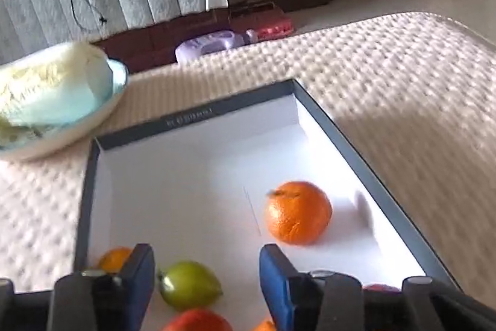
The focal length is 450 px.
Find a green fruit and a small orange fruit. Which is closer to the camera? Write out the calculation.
Green fruit: pixel (187, 284), depth ≈ 22.4 cm
Small orange fruit: pixel (297, 208), depth ≈ 24.7 cm
Depths: 22.4 < 24.7
Closer to the camera: green fruit
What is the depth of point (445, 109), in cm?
33.7
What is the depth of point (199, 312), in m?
0.202
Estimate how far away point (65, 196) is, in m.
0.370
